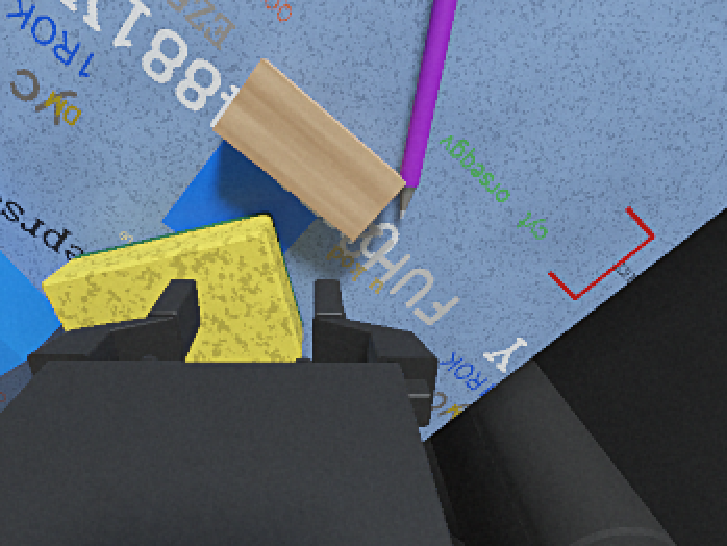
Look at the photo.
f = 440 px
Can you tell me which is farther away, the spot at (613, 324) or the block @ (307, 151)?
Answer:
The spot at (613, 324) is deeper.
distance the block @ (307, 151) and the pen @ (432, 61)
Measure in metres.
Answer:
0.066 metres
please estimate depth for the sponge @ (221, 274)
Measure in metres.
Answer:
The sponge @ (221, 274) sits about 0.198 metres away.
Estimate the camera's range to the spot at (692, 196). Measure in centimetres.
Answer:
24.7 centimetres or so.
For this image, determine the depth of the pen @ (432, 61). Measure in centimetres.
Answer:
About 19.4 centimetres from the camera.
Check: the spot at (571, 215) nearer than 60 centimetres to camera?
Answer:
Yes.
